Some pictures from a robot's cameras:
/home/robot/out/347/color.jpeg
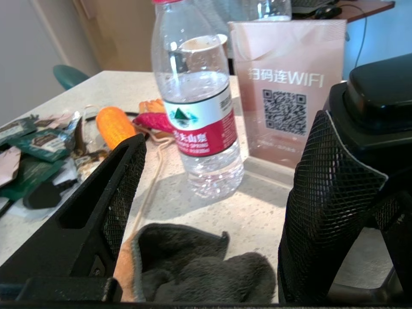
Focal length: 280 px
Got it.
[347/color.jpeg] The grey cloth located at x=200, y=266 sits eight inches from the camera.
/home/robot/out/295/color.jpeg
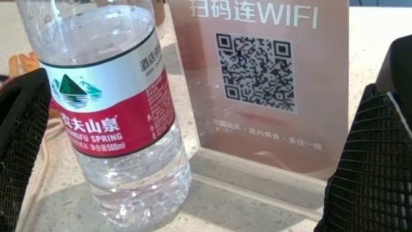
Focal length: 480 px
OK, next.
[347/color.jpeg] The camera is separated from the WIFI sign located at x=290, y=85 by ten inches.
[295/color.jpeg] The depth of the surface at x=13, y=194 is four inches.
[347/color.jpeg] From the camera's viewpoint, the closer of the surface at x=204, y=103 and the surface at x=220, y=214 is the surface at x=204, y=103.
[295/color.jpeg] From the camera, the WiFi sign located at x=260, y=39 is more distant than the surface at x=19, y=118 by six inches.
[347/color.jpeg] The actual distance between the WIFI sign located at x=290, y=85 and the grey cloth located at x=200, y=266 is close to seven inches.
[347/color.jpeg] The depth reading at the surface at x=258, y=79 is ten inches.
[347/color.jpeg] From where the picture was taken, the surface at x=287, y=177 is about twelve inches away.
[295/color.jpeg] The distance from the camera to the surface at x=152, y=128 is ten inches.
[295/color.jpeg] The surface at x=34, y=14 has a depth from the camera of eight inches.
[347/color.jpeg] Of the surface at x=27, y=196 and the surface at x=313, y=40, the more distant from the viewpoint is the surface at x=27, y=196.
